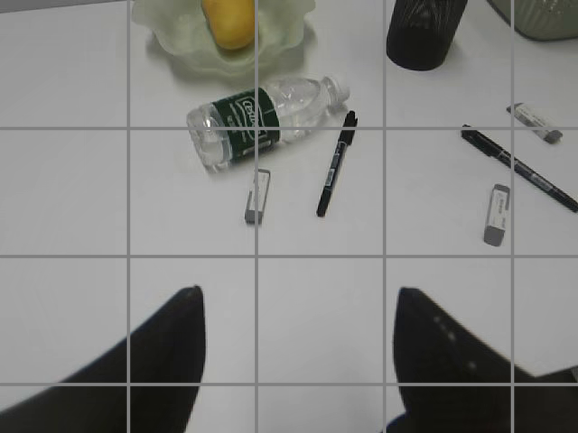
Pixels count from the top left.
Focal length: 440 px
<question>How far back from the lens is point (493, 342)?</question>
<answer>37 cm.</answer>
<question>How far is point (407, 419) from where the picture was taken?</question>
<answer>33 cm.</answer>
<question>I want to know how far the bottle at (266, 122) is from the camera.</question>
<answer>43 cm.</answer>
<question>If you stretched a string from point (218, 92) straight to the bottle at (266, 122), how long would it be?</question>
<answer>12 cm.</answer>
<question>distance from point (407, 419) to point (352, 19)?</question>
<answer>49 cm.</answer>
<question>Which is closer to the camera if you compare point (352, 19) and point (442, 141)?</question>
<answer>Point (442, 141).</answer>
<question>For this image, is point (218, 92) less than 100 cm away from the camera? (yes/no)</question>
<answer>Yes.</answer>
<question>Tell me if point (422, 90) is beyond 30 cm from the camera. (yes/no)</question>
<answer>Yes.</answer>
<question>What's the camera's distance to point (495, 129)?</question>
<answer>50 cm.</answer>
